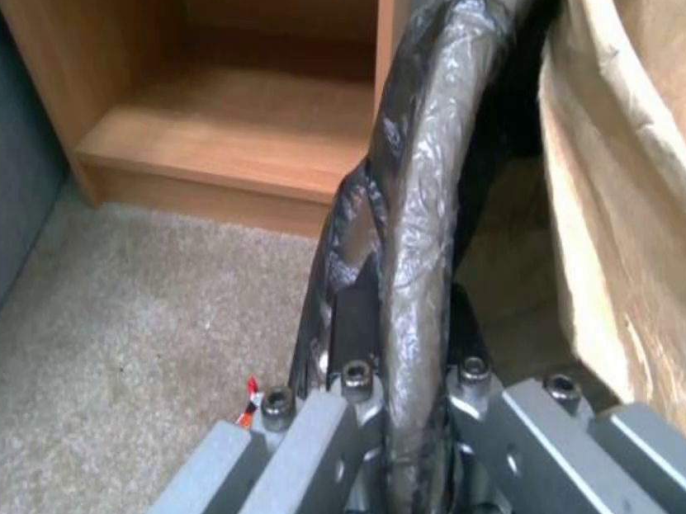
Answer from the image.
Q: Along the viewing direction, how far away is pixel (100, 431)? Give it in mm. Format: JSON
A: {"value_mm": 396}
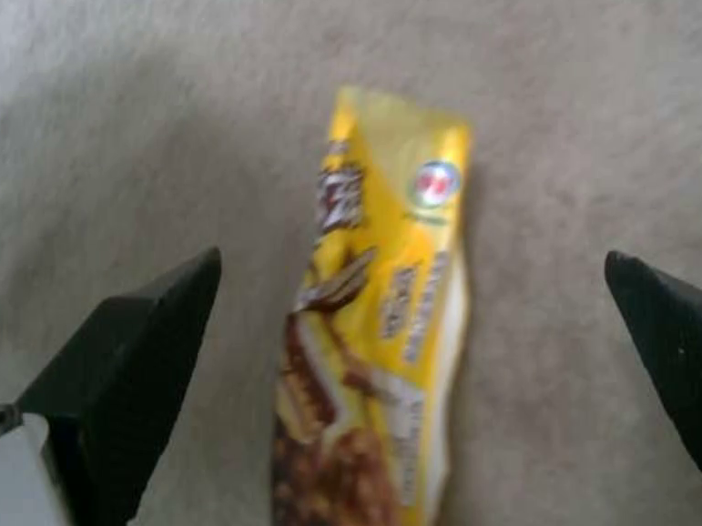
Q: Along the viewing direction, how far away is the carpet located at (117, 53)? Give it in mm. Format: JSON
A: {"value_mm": 309}
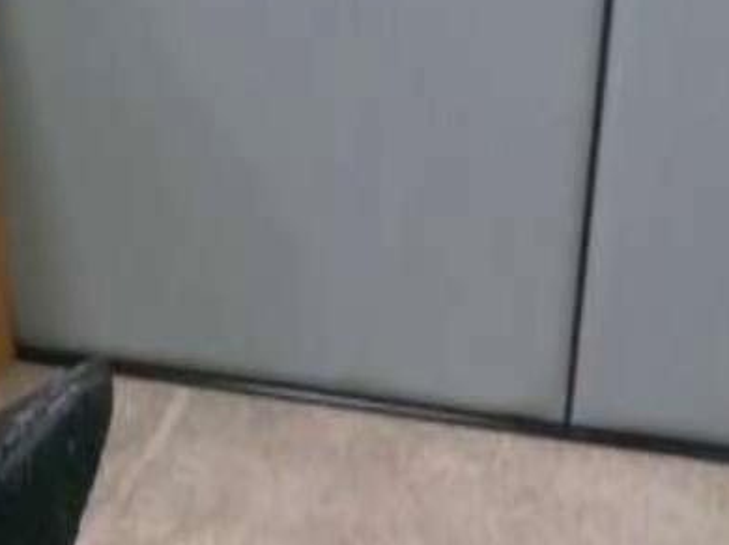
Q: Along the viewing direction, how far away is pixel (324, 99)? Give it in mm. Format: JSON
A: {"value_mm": 824}
